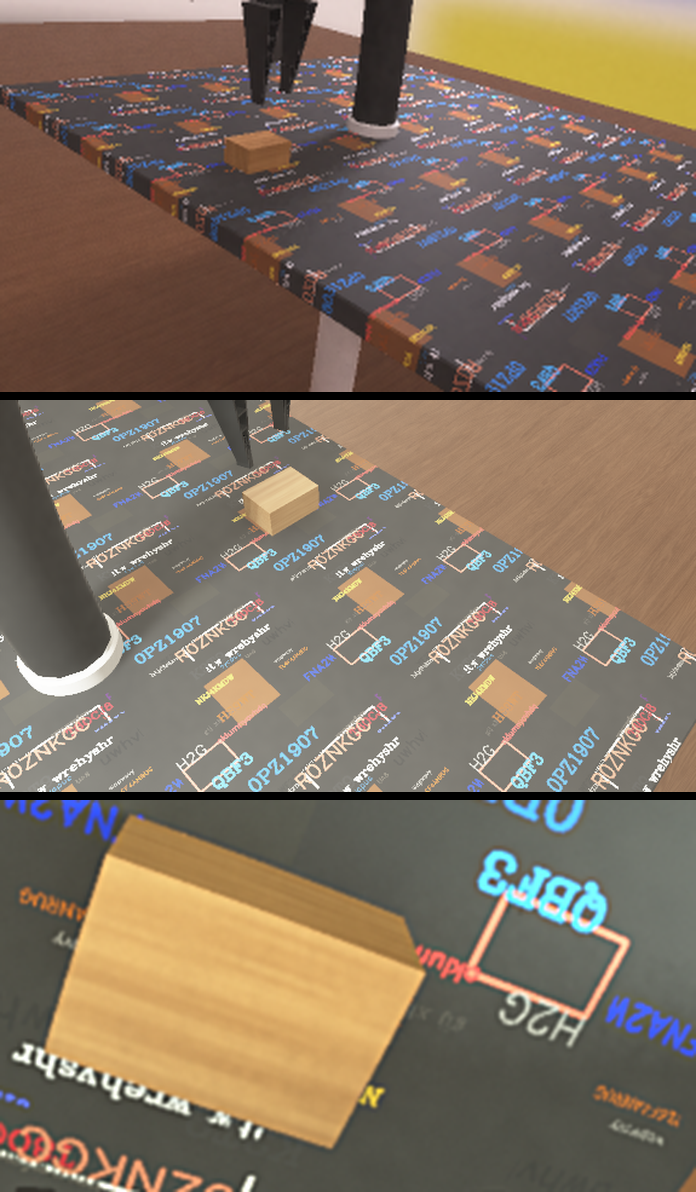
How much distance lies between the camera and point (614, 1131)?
260 millimetres

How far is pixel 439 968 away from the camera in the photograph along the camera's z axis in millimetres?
229

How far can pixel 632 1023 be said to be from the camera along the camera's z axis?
0.796 ft

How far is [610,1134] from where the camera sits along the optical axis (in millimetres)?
260

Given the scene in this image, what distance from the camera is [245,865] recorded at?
20.4 cm
